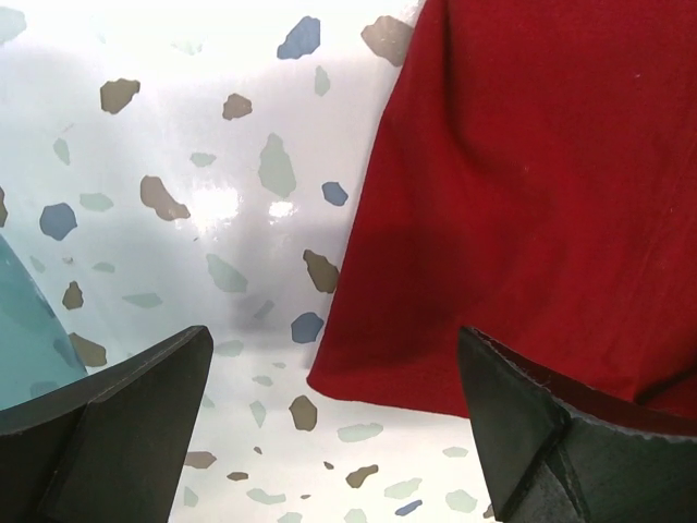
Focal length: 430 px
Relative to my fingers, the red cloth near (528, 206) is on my right.
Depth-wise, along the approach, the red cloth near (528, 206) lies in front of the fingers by 34 millimeters.
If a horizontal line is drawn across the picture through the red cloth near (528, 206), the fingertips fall below it.
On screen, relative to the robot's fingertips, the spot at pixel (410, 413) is lower.
